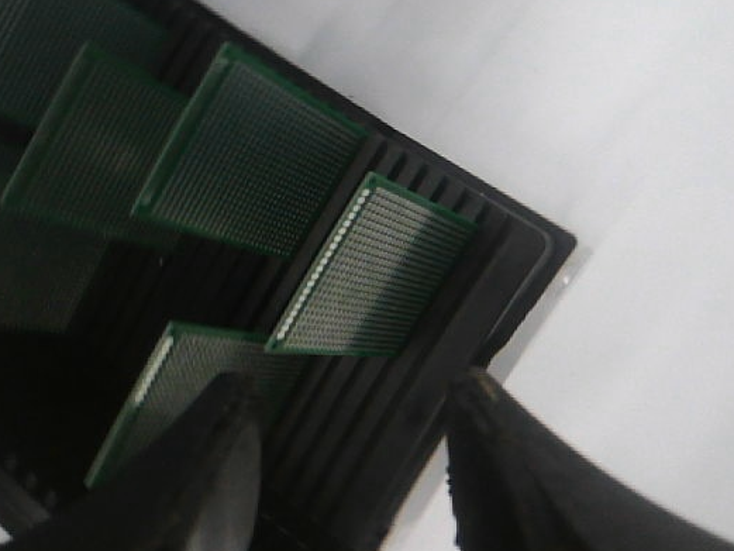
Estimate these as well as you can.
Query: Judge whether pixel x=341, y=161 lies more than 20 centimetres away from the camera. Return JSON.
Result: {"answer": true}
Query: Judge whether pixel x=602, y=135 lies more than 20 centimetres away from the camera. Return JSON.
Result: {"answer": true}
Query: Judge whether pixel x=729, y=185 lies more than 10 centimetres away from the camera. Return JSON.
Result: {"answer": true}
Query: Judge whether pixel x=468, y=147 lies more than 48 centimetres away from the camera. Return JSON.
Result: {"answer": false}
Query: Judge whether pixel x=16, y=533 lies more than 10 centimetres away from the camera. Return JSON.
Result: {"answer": true}
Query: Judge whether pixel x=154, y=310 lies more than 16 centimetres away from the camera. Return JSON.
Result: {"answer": true}
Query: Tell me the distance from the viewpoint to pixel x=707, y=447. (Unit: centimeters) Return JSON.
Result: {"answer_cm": 26.4}
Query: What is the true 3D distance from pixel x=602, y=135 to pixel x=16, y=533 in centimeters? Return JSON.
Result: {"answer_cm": 25.8}
